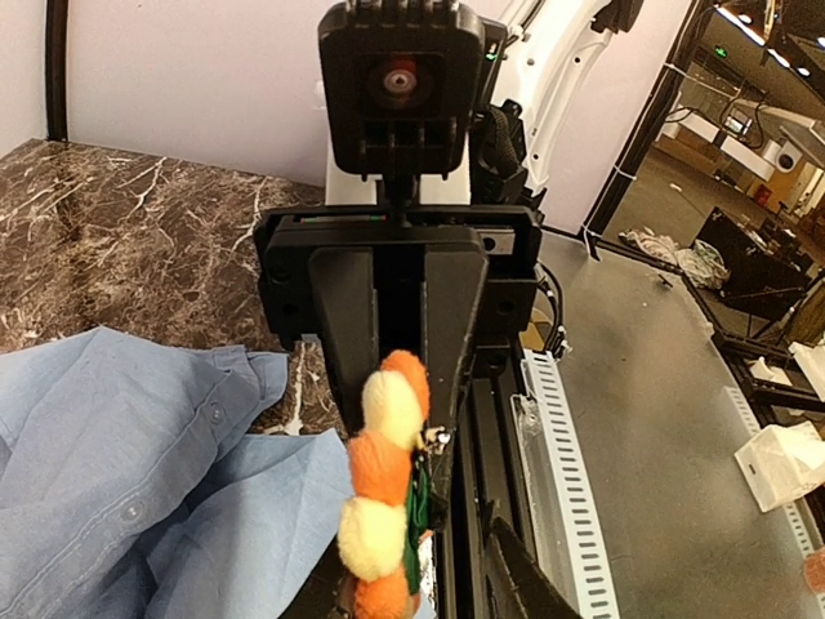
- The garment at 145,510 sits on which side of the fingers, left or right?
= left
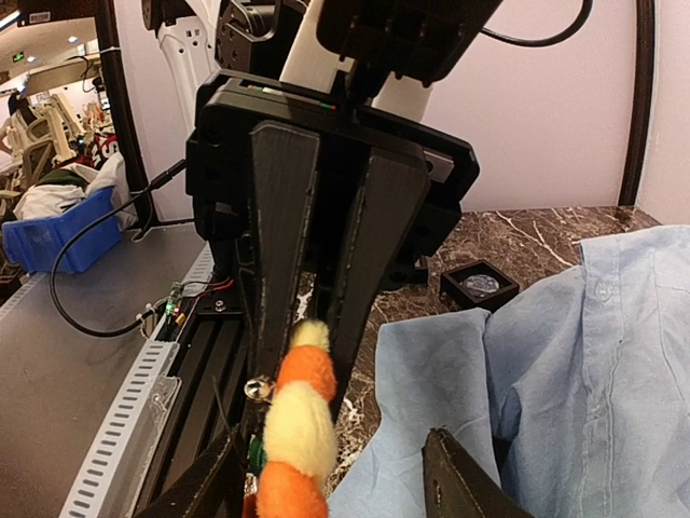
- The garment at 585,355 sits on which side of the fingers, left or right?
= right
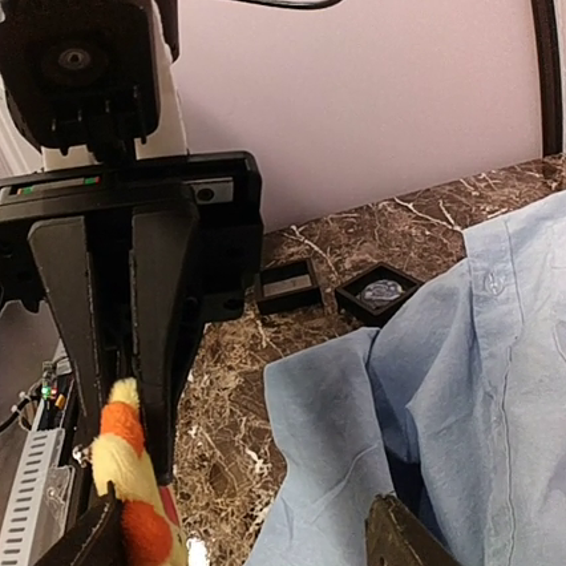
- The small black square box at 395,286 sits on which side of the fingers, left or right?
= right
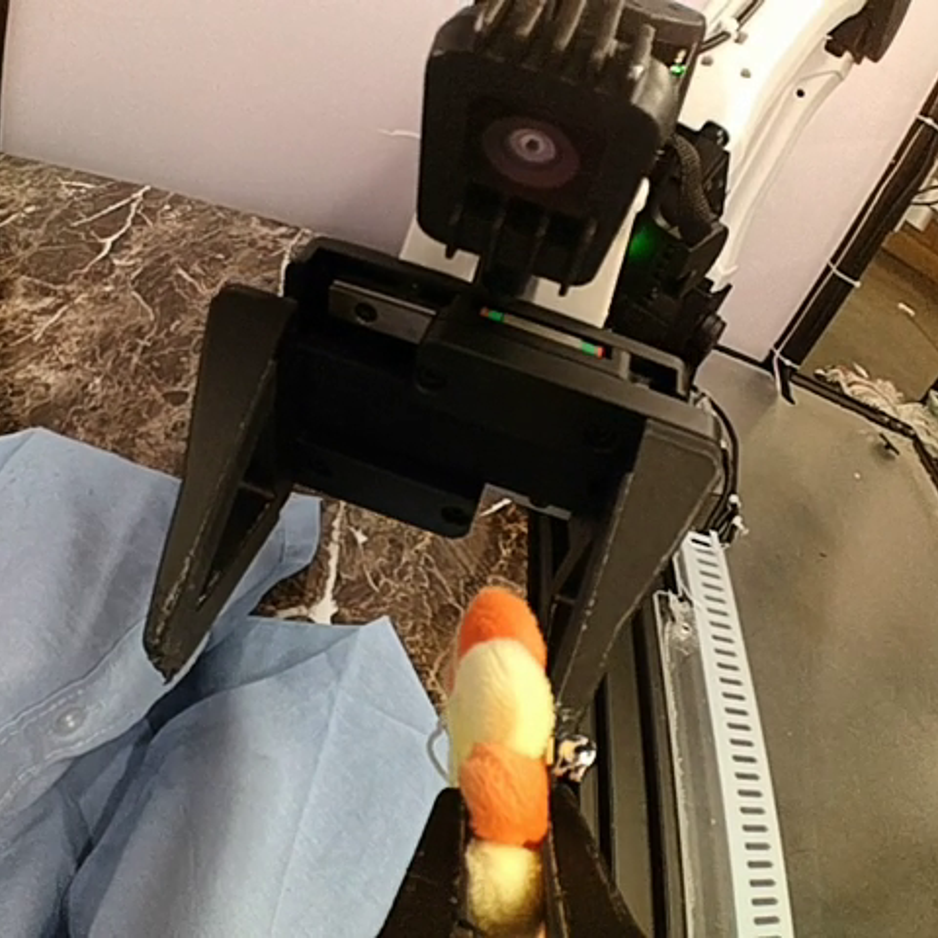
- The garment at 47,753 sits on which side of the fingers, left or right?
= left
